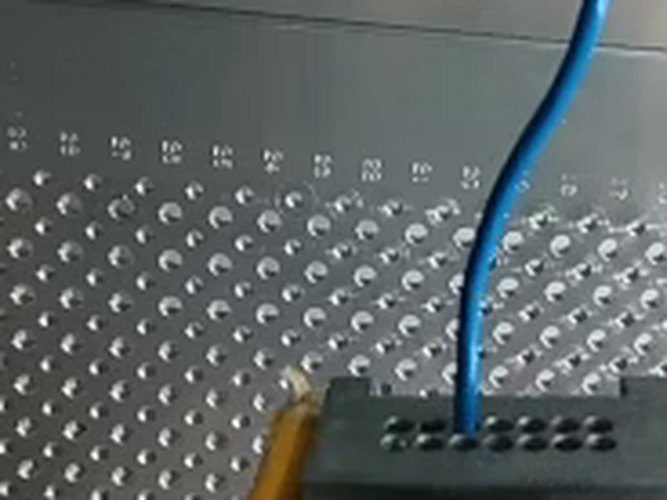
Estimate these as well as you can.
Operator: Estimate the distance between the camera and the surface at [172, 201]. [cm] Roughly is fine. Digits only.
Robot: 45
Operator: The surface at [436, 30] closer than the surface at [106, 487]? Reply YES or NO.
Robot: YES
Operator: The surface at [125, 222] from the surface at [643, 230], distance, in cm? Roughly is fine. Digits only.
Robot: 21
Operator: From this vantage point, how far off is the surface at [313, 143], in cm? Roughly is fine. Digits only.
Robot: 44
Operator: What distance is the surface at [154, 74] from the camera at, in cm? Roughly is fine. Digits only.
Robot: 44
